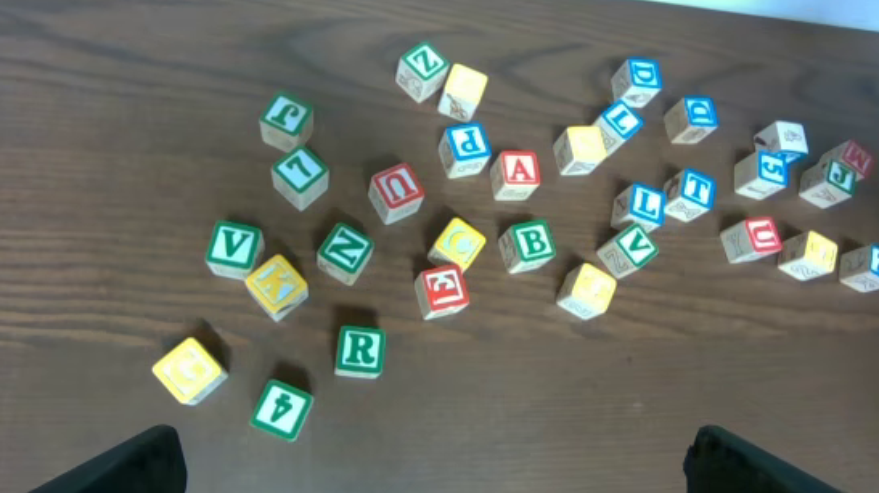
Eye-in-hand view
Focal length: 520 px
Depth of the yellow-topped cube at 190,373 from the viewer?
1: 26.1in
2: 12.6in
2

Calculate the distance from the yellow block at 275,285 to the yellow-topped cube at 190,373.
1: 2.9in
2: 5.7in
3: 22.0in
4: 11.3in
1

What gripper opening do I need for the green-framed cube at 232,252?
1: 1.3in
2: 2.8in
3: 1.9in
1

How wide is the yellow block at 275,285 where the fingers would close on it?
1.2in

